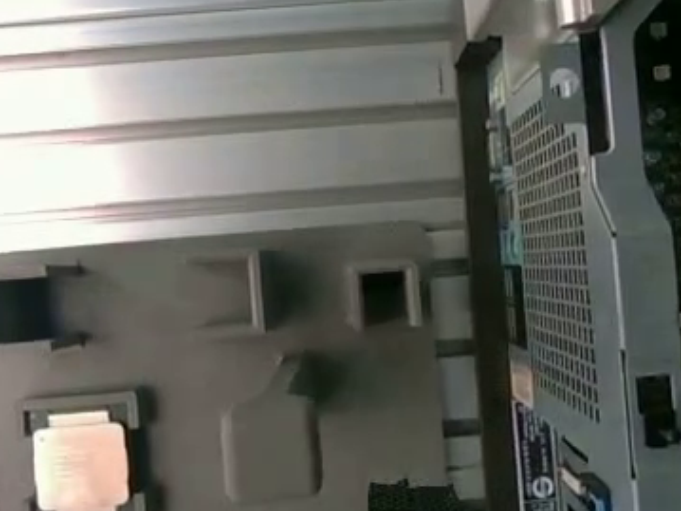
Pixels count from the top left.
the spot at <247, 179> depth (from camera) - 37.6 centimetres
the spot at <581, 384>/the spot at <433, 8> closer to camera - The spot at <581, 384>
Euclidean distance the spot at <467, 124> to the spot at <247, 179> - 11.2 centimetres
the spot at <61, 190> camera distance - 37.7 centimetres
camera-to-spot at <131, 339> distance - 36.9 centimetres
